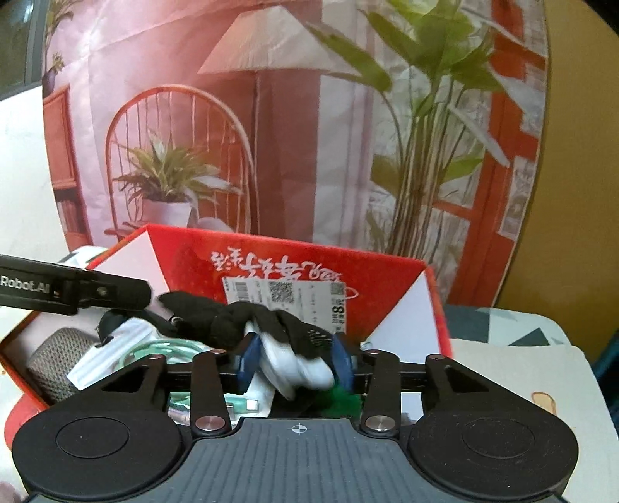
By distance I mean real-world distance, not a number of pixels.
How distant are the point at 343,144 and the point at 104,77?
0.576 metres

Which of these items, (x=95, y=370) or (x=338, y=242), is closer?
(x=95, y=370)

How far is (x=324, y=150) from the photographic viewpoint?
0.454 m

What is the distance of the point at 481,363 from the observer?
0.962ft

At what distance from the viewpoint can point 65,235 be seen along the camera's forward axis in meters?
0.736

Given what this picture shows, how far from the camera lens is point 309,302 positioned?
28.7 cm

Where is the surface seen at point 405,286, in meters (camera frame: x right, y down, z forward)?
(0.100, 0.015, 0.254)

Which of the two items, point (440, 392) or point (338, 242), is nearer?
point (440, 392)

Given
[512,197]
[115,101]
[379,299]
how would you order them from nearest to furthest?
1. [379,299]
2. [512,197]
3. [115,101]

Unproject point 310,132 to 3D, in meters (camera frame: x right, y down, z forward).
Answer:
(0.023, -0.228, 0.442)

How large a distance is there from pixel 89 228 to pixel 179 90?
1.656 feet

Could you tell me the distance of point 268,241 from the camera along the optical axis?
269 mm

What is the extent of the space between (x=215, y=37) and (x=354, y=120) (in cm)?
29.6

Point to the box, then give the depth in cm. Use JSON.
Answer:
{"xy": [387, 267], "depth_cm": 25.1}

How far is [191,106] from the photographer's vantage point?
0.455 m

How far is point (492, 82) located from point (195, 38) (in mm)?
517

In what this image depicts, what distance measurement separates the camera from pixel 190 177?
0.533 metres

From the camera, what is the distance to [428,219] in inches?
18.14
